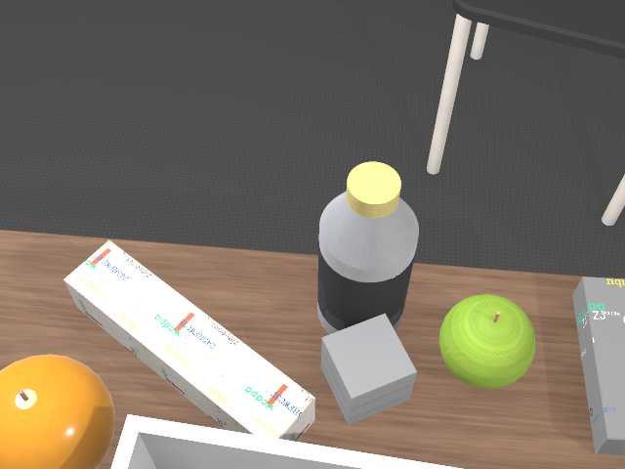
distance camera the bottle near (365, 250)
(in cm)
Roughly 45.7 cm from the viewpoint.

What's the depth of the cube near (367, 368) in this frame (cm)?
The cube near (367, 368) sits about 48.7 cm away.

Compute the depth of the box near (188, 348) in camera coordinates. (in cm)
Somewhere near 49.9 cm.

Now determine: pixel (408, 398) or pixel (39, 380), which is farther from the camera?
I think pixel (408, 398).

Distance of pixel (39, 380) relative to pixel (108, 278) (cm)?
Around 9.6 cm.

